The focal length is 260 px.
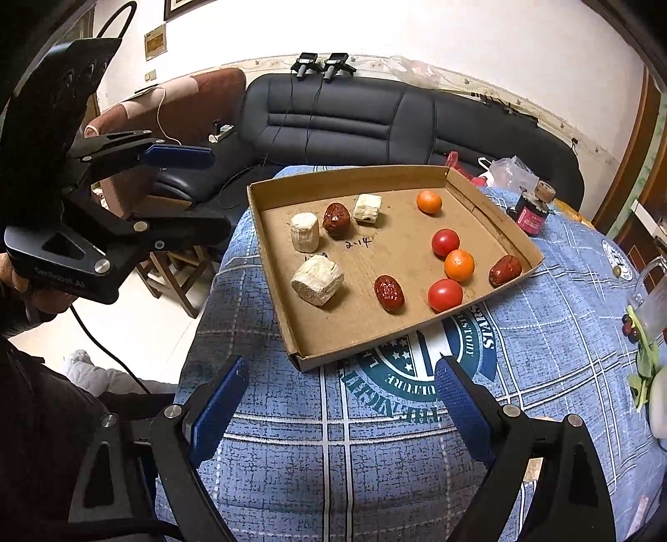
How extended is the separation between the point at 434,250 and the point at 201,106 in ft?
4.463

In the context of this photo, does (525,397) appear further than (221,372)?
Yes

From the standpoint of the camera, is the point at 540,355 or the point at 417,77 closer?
the point at 540,355

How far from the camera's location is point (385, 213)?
0.297 meters

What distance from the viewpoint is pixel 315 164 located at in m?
1.113

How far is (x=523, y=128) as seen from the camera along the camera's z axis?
2.596 ft

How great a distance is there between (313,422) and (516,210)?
0.409 metres

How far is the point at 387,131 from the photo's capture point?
0.965 m

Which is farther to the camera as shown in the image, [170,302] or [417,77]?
[170,302]

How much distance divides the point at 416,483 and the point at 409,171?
0.356 metres

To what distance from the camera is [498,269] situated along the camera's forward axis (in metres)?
0.238

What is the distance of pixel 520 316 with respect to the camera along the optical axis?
22.9 cm

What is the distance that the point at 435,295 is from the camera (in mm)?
209

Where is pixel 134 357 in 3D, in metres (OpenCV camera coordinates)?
(-0.950, 0.325, 0.874)

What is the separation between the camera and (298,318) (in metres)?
0.203

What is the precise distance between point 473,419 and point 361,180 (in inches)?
11.82

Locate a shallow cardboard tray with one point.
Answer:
(375, 334)

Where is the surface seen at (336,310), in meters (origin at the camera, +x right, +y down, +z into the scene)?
(-0.003, 0.020, 0.211)
